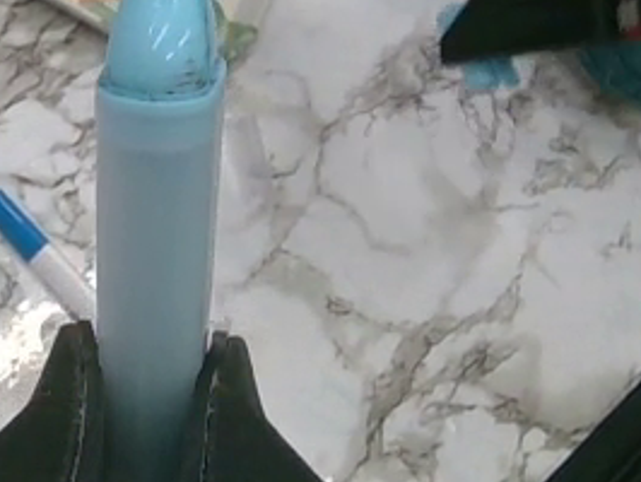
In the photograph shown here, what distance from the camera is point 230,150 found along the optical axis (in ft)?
1.45

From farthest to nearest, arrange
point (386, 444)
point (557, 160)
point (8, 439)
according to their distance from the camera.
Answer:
point (557, 160) > point (386, 444) > point (8, 439)

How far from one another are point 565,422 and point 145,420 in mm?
409

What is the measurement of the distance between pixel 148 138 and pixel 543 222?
447mm

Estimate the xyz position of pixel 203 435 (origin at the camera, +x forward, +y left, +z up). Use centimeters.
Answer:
(9.9, 1.2, -2.0)

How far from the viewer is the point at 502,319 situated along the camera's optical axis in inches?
19.17

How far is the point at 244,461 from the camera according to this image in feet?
0.30

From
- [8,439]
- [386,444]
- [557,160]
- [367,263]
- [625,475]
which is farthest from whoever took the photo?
[557,160]

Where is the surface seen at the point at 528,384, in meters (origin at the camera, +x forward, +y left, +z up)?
(0.478, -0.101, -0.070)

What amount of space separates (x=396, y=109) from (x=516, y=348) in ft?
0.45

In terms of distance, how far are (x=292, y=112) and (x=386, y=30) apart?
0.09 meters

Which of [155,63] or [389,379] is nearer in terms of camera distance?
[155,63]

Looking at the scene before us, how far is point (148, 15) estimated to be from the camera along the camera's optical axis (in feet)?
0.33

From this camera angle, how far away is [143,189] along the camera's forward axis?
106 millimetres

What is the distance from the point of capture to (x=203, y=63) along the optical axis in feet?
0.34

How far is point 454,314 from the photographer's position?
471 millimetres

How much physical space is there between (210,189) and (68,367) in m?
0.03

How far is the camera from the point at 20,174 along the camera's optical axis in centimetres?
38.4

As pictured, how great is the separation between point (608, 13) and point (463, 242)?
16.2cm

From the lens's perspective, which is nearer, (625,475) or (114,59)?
(114,59)

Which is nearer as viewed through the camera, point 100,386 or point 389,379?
point 100,386

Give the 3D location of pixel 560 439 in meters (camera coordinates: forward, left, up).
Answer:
(0.476, -0.115, -0.097)

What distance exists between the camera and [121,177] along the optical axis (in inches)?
4.19
